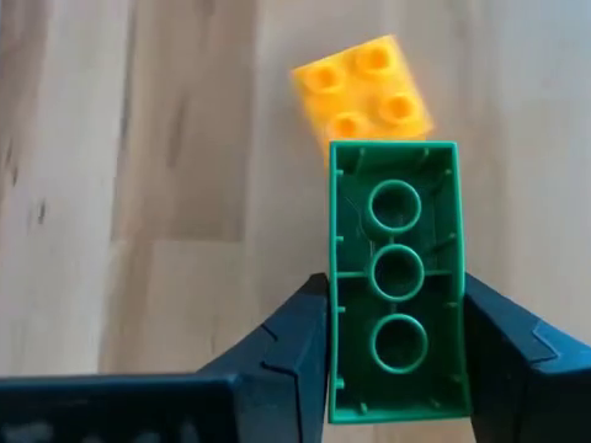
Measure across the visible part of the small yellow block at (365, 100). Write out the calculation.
Actual size ≈ 3.3 cm
Endpoints: (311, 121), (413, 83)
Size in pixels = √((413 - 311)² + (121 - 83)²) = 109 px
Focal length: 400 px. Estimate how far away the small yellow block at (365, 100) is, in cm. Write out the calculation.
Distance = focal length · actual size / size in pixels = 400 · 3.3 / 109 = 12.1 cm
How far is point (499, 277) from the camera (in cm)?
13.5
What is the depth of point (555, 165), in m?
0.14
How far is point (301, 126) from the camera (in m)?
0.14
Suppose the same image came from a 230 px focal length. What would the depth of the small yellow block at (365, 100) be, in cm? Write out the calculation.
Distance = focal length · actual size / size in pixels = 230 · 3.3 / 109 = 7.0 cm
